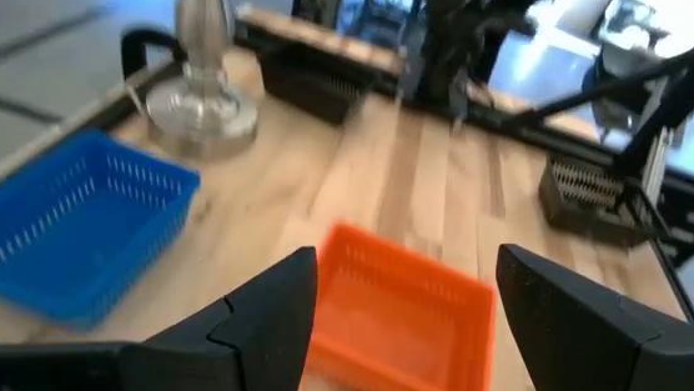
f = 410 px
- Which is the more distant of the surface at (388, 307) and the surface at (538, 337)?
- the surface at (388, 307)
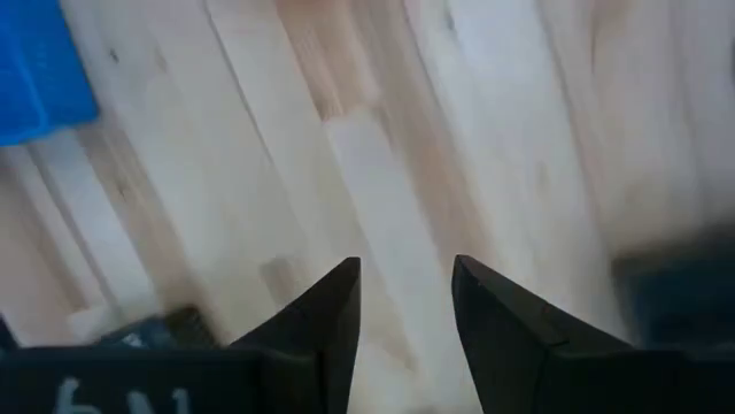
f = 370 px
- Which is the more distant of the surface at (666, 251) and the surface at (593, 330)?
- the surface at (666, 251)
